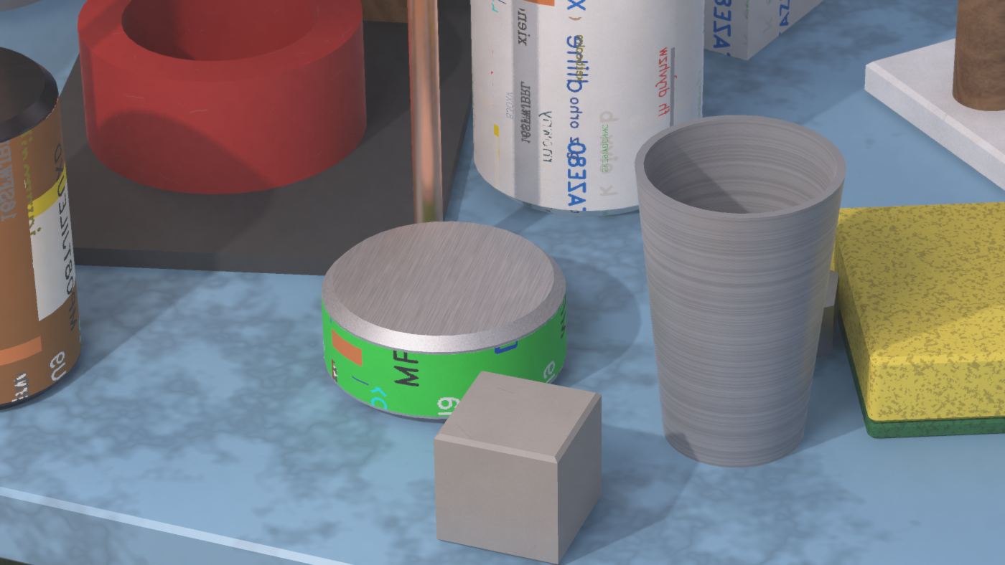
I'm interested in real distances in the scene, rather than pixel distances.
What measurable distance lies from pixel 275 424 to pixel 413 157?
116 millimetres

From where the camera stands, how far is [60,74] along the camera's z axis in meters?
1.401

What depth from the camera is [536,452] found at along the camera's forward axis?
108.6 centimetres

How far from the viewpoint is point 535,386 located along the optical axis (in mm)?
1118

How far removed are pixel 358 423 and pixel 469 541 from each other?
0.084m

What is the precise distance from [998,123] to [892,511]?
246mm

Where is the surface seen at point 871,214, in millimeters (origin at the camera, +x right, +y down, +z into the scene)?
(132, -25, 1231)

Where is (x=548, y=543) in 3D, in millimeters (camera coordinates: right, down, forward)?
(15, 84, 1100)

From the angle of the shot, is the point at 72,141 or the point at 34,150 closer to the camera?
the point at 34,150

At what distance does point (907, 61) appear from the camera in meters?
1.368

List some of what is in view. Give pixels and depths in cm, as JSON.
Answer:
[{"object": "can", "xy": [441, 315], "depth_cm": 117.0}]

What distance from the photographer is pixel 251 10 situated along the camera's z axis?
136.1 centimetres

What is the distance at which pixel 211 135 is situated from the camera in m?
1.286

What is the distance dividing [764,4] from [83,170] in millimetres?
289

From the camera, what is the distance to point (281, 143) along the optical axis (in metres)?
1.294

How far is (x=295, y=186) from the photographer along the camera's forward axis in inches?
51.32

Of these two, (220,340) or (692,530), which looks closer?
(692,530)

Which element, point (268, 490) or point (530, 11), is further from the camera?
point (530, 11)
